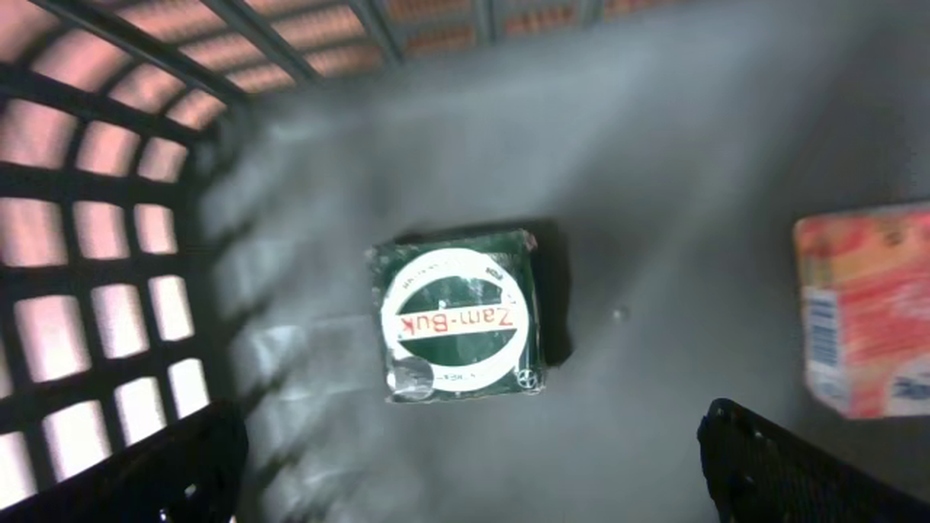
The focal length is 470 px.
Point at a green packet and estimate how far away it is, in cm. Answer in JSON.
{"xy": [454, 289], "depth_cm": 17.8}
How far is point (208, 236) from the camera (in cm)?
20.7
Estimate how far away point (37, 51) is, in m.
0.125
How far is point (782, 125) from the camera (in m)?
0.188
